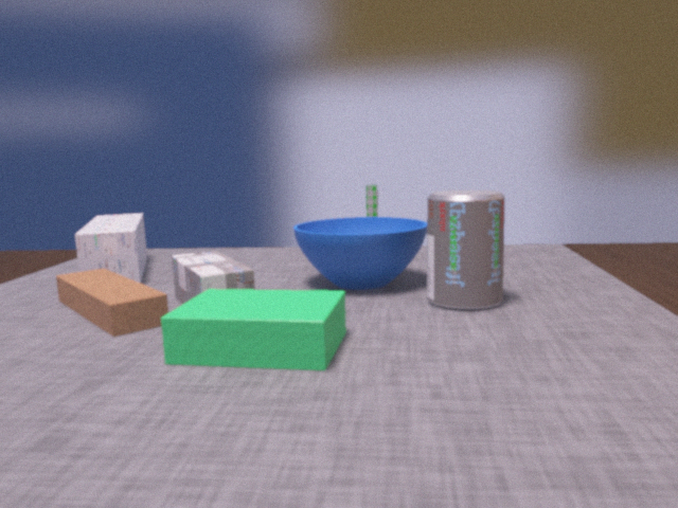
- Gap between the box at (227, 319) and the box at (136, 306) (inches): 1.8
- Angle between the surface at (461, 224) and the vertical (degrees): 0
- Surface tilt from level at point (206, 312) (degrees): 0
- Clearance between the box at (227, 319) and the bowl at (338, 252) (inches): 4.3
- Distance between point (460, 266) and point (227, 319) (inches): 9.1
